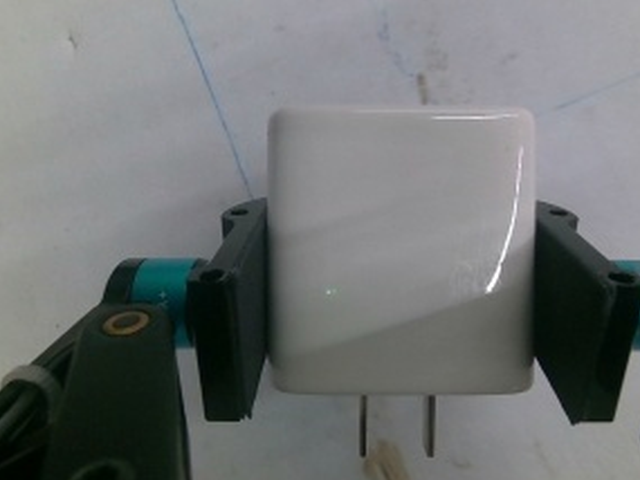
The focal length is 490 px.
Find the depth of point x=589, y=43. (in mm) A rough figure will do.
Roughly 134 millimeters.

how far away is point x=288, y=72 from the camera in this shot
(in mm) A rough figure will do.
Roughly 141 millimeters.

Checking: how far is point x=149, y=77 from my camera right now? (in mm) A rough figure will do.
Roughly 144 millimeters.

Compared with point x=324, y=384, is point x=272, y=460 closer to the camera?
No.

depth from camera for point x=174, y=207
(in mm) A rough figure will do.
Roughly 141 millimeters.

Point x=149, y=77 and point x=421, y=454: distance? (in mm) A rough figure will do.
Roughly 131 millimeters.

distance camera point x=421, y=454
(in mm) A rough figure will do.
Roughly 131 millimeters.

Please compute the straight-line distance between point x=272, y=460 and point x=288, y=72. (in mm) A rough figure will do.
Roughly 109 millimeters.

